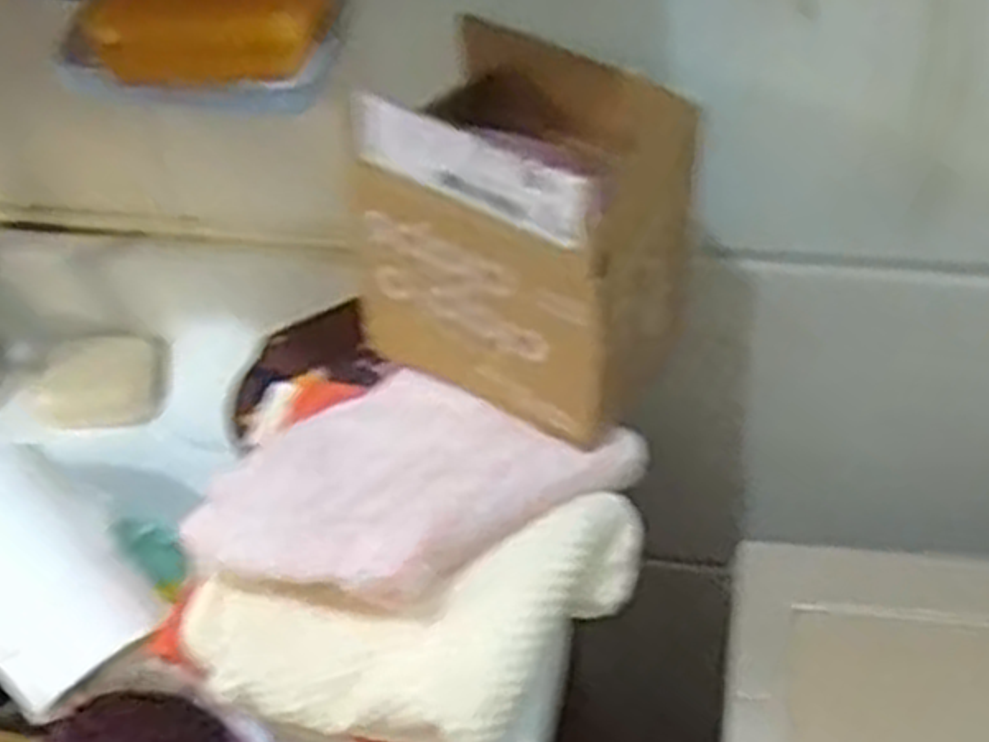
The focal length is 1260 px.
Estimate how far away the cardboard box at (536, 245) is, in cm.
66.4
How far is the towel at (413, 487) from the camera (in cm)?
62.7
